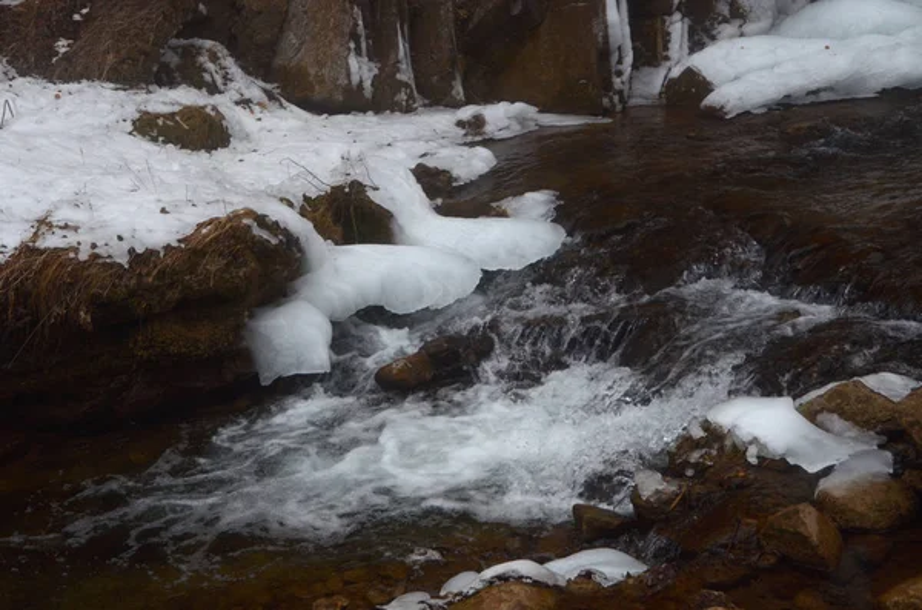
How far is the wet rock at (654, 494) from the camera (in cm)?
421.5
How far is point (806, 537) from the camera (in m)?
3.53
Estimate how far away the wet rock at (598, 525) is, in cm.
422.3
